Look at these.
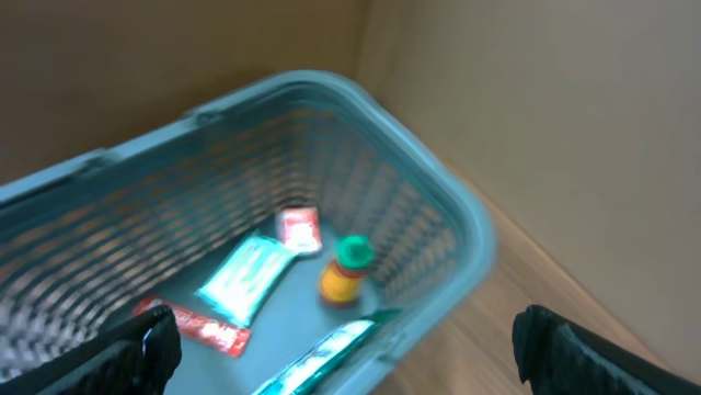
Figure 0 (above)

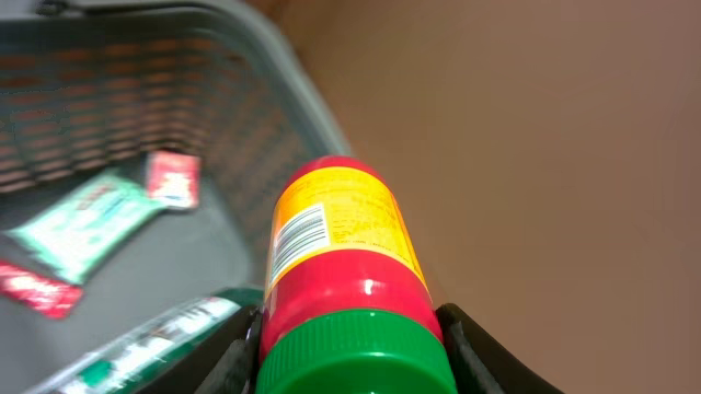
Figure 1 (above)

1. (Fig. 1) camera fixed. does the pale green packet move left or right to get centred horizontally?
Right
